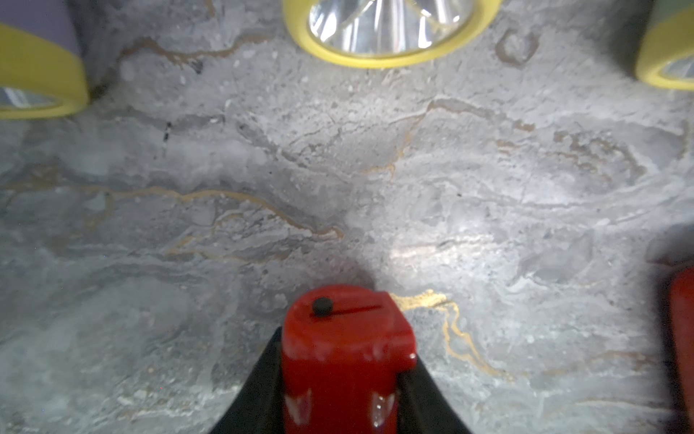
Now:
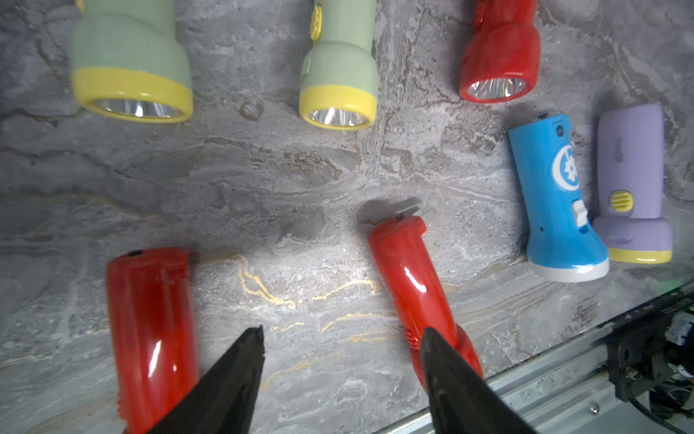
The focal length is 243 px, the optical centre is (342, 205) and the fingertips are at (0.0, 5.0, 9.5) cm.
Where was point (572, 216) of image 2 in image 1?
out of view
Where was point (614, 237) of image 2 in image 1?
out of view
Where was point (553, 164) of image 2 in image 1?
out of view
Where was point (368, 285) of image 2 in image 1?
[631, 359]
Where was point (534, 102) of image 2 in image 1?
out of view
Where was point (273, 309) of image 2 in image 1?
[481, 380]
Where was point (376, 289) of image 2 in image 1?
[640, 366]
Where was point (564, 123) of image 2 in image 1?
out of view
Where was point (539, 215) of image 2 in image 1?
out of view
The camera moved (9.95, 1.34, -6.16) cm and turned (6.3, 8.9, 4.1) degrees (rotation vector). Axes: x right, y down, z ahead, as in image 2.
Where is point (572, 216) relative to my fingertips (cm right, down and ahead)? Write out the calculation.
Match in image 1: out of view, so can't triangulate
Depth ~ 17.9 cm
Right of the camera ~ 17.1 cm
Down from the camera ~ 0.8 cm
Offset = (right, down, depth) - fingertips = (17.1, 0.8, 17.9) - (0.0, 5.0, 9.5) = (17.1, -4.2, 8.4) cm
Between the fingers? no
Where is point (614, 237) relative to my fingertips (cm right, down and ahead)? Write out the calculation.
Match in image 1: out of view, so can't triangulate
Depth ~ 20.7 cm
Right of the camera ~ 23.3 cm
Down from the camera ~ 2.6 cm
Offset = (right, down, depth) - fingertips = (23.3, 2.6, 20.7) - (0.0, 5.0, 9.5) = (23.3, -2.4, 11.2) cm
Between the fingers? no
